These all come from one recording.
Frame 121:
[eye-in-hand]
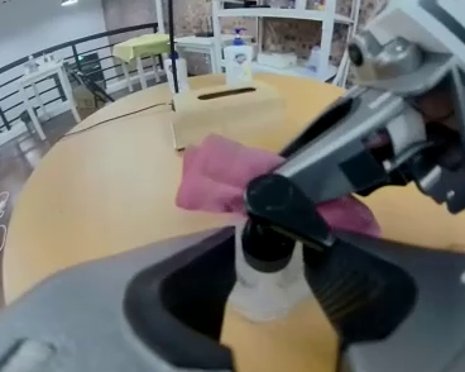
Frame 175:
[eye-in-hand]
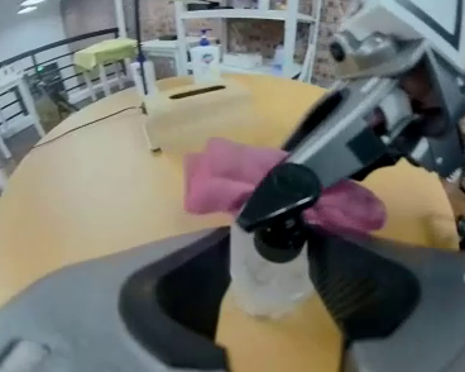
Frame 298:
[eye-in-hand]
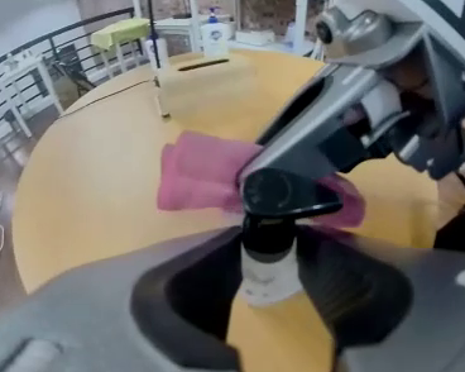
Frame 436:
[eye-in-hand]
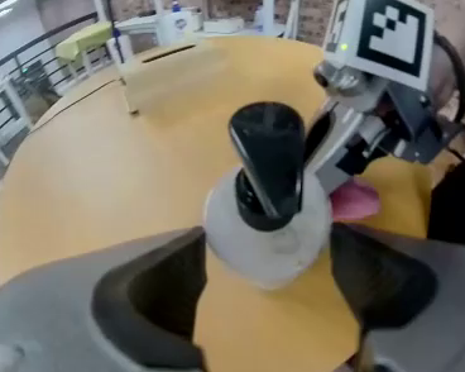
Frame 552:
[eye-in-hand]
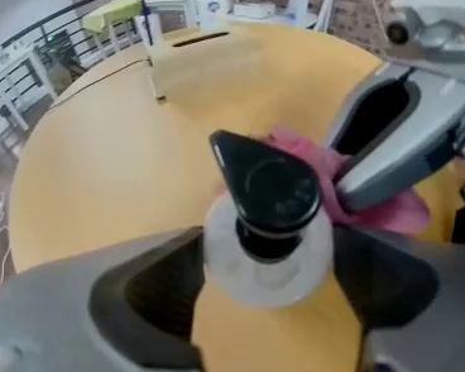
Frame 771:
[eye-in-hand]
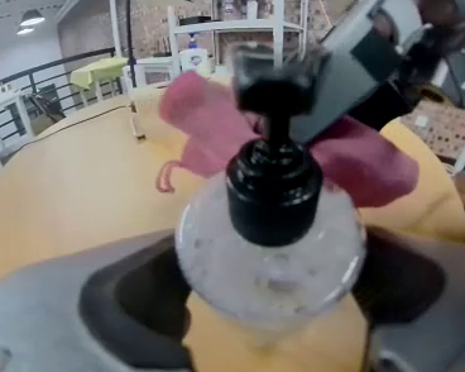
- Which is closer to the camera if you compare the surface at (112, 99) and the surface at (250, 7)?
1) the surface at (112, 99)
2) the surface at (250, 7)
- 1
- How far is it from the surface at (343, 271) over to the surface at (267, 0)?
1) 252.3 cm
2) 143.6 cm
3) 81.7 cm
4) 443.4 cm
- 2
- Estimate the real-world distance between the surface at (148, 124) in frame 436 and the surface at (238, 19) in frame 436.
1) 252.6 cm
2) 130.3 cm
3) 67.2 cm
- 2
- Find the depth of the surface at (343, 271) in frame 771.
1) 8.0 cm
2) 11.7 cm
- 1
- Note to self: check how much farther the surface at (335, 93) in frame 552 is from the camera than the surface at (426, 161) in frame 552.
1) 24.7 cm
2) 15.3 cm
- 1
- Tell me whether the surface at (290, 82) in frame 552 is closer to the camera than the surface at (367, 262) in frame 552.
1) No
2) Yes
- 1
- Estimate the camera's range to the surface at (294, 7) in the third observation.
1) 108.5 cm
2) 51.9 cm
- 1
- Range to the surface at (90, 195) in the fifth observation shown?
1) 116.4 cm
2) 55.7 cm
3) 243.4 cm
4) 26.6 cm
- 4
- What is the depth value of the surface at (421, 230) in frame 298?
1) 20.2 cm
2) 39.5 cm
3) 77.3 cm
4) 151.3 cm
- 1
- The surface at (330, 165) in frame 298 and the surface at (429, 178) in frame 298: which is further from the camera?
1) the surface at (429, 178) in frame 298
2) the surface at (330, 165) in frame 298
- 1
